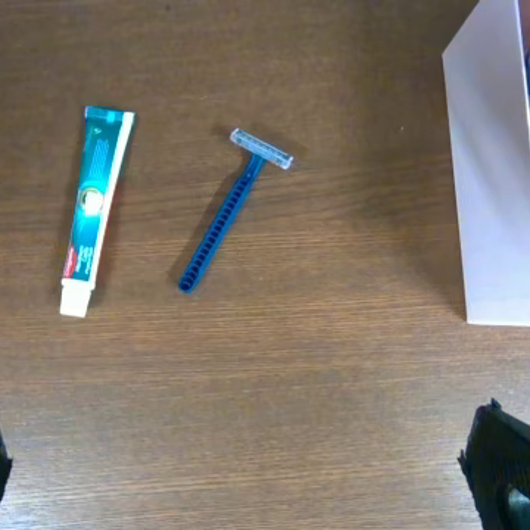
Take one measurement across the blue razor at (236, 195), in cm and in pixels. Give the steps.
Physical size ~ 11.2 cm
Edges: (186, 292), (264, 143)
Size in pixels = sqrt((264 - 186)**2 + (292 - 143)**2) = 168 px
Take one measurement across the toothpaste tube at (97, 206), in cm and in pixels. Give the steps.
Physical size ~ 14.6 cm
Edges: (82, 317), (111, 109)
Size in pixels = sqrt((111 - 82)**2 + (317 - 109)**2) = 210 px
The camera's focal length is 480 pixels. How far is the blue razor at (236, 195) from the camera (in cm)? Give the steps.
Distance = focal length * physical size / size in pixels = 480 * 11.2 / 168 = 32.0 cm
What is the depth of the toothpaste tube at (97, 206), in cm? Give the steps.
Distance = focal length * physical size / size in pixels = 480 * 14.6 / 210 = 33.4 cm
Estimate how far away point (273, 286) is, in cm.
32.2
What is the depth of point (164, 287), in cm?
32.5
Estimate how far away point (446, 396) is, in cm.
30.9
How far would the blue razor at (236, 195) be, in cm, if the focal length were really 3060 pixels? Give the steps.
Distance = focal length * physical size / size in pixels = 3060 * 11.2 / 168 = 204.0 cm
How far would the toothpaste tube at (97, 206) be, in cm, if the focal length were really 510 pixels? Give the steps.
Distance = focal length * physical size / size in pixels = 510 * 14.6 / 210 = 35.5 cm
